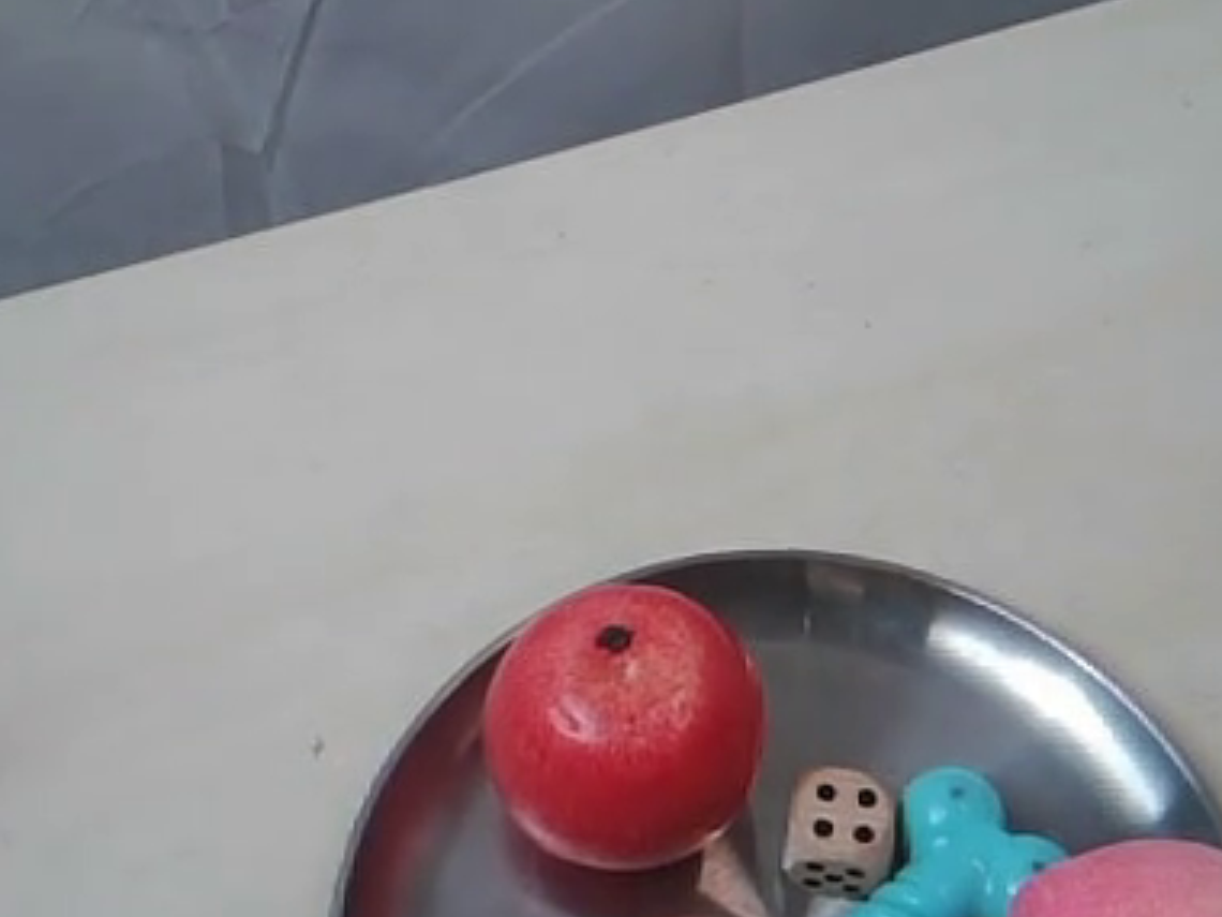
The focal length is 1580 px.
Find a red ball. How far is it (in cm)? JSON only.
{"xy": [619, 725], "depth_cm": 42.6}
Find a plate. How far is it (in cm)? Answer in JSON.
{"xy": [1024, 638], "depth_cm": 50.2}
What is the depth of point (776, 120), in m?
0.680
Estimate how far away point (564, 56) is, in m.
0.808
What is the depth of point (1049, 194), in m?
0.648
